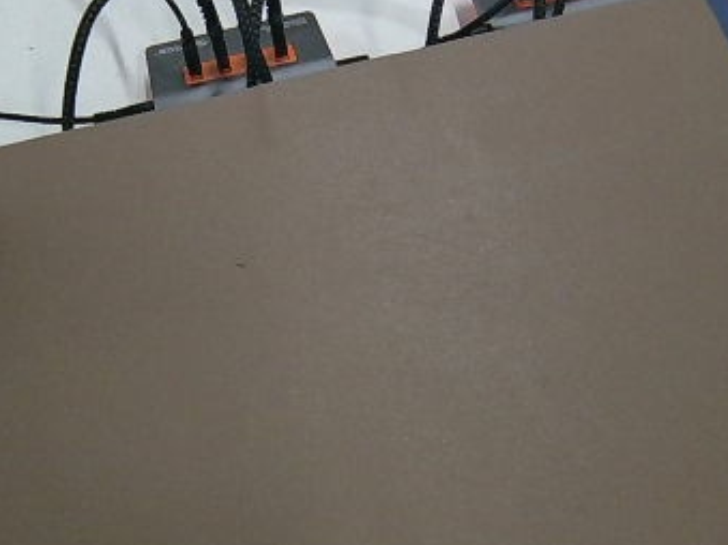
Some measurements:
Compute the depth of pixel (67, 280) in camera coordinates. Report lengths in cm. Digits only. 36.1
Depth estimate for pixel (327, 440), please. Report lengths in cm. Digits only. 33.4
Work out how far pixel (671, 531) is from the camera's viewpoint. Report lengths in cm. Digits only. 32.2
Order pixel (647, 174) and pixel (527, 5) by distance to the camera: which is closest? pixel (647, 174)
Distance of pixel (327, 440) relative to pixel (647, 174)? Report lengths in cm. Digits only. 15.9
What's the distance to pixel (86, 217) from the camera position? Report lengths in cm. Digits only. 37.5
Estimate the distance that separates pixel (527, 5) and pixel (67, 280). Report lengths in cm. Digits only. 27.8
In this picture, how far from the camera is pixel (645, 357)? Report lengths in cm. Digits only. 35.0
